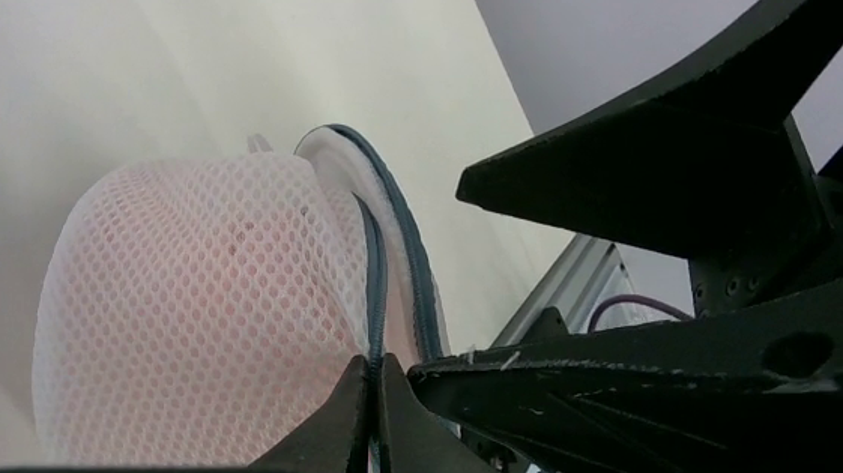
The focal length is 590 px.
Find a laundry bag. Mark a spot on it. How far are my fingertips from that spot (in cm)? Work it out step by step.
Where the fingertips would meet: at (369, 368), depth ~ 14.9 cm
Laundry bag: at (188, 323), depth ~ 15.2 cm
Ahead = object depth - fingertip depth = 15.2 - 14.9 = 0.3 cm
Right of the fingertips ~ -4.7 cm
Down from the fingertips ~ -1.1 cm
Straight-line distance = sqrt(ahead**2 + right**2 + down**2) = sqrt(0.3**2 + (-4.7)**2 + (-1.1)**2) = 4.8 cm
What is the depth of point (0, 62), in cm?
25.3
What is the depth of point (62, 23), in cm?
27.6
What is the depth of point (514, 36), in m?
0.642
